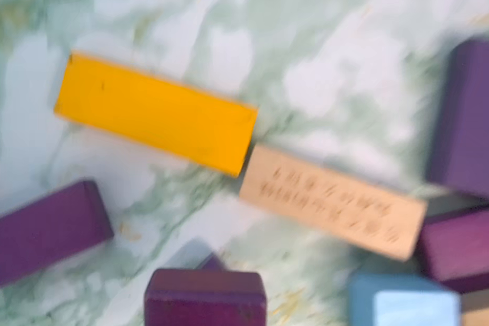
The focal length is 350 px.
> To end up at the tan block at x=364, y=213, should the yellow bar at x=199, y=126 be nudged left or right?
right
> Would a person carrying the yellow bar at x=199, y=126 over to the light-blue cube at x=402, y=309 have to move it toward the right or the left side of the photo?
right
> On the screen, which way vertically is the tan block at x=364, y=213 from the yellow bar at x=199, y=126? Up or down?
down
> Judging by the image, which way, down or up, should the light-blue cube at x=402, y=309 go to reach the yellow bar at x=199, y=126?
up
